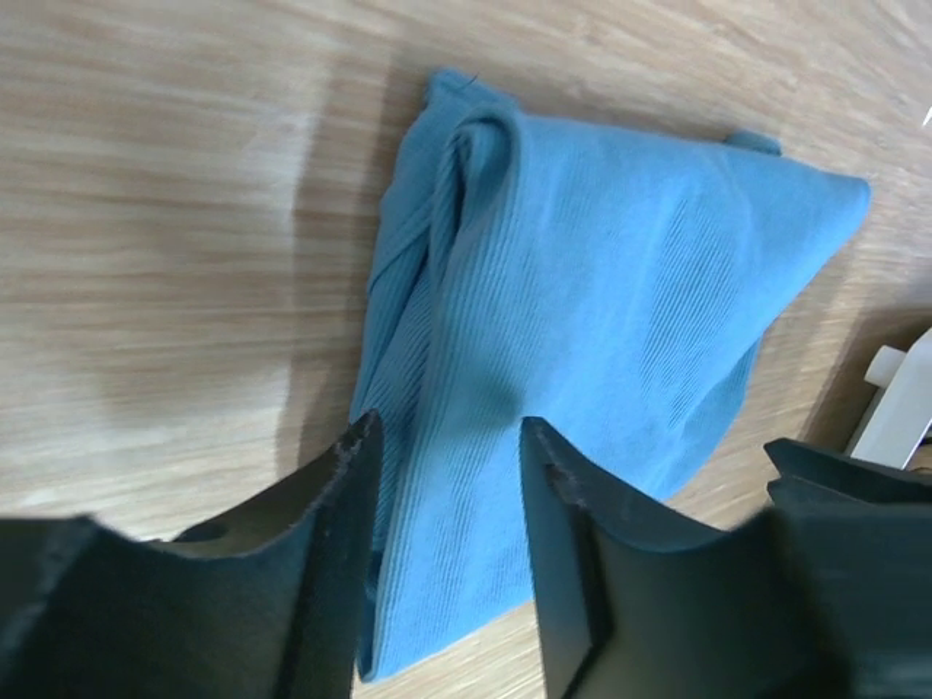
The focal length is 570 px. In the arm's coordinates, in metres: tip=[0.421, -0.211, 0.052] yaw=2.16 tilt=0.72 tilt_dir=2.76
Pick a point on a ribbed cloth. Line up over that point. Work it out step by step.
Ribbed cloth: pixel (587, 277)
Spot straight below the gripper: (454, 422)
Offset right in the picture ≈ 0.039 m
Offset up in the picture ≈ 0.033 m
Picture right, in the arm's axes = (cos(yaw), sin(yaw)) = (cos(2.16), sin(2.16)) = (-0.556, 0.831)
Picture up, in the arm's axes = (-sin(yaw), cos(yaw)) = (-0.831, -0.556)
Move = offset right * picture right + offset up * picture up = 0.039 * (-0.556, 0.831) + 0.033 * (-0.831, -0.556) = (-0.049, 0.014) m
New position = tip + move = (0.421, -0.211) + (-0.049, 0.014) = (0.372, -0.197) m
Distance to move = sqrt((-0.049)^2 + 0.014^2) = 0.051 m
Lined up before moving (within 0.02 m)? 0.051 >= 0.02, so no
